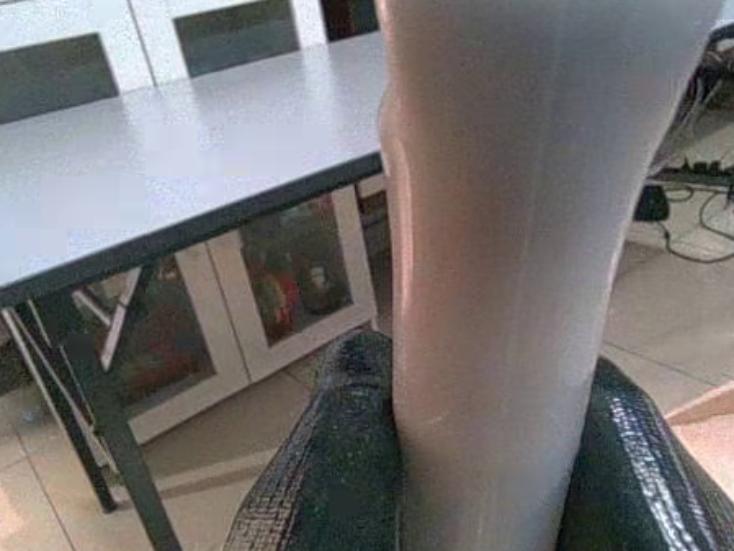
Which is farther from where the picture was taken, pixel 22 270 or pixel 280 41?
pixel 280 41

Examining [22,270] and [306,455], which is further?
[22,270]

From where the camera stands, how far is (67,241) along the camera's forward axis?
19.58 inches

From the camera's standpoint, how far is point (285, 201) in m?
0.546

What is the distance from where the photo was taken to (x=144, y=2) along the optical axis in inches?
39.36

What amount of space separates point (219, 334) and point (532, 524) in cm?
116.7

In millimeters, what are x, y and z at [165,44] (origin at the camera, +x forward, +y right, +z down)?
(1031, -297, -342)

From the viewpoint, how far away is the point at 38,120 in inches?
36.63

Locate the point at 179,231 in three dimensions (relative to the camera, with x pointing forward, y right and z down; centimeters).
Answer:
(50.2, -13.7, -3.2)

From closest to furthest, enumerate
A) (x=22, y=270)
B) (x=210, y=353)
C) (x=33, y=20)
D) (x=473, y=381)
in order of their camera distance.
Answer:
(x=473, y=381), (x=22, y=270), (x=33, y=20), (x=210, y=353)

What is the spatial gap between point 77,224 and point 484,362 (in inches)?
20.46

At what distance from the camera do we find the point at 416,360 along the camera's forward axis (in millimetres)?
64

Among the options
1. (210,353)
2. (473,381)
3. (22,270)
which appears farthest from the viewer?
(210,353)

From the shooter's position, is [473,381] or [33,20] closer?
[473,381]

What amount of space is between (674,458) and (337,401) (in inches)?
1.43

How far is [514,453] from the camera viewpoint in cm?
6.4

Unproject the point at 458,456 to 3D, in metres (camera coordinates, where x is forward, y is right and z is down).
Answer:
(0.066, 0.009, 0.018)

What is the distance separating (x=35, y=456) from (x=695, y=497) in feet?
4.601

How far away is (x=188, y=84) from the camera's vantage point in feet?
3.301

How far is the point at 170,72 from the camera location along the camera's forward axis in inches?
41.06

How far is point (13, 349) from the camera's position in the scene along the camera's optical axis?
1224 mm

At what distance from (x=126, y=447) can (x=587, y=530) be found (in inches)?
23.06

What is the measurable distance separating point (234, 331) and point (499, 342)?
1.187 m
